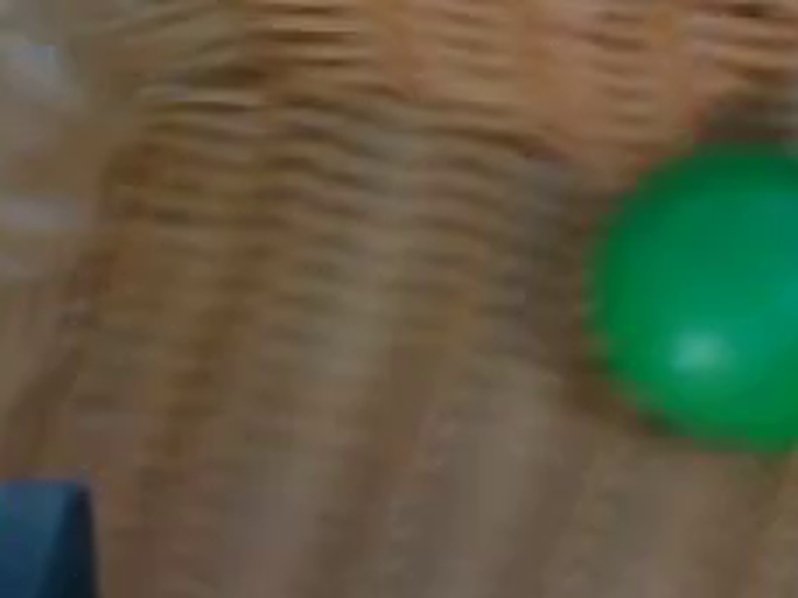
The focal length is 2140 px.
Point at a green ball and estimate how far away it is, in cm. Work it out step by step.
Position in the image: (757, 295)
Endpoints: (757, 152), (757, 449)
Apparent span = 449 - 152 = 297 px
Actual span ≈ 4.3 cm
Distance from the camera = focal length × actual span / apparent span = 2140 × 4.3 / 297 = 31.0 cm
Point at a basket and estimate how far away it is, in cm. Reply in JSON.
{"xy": [260, 78], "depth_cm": 36.1}
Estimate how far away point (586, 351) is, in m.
0.333
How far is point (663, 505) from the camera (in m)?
0.322
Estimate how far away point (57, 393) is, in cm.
34.8
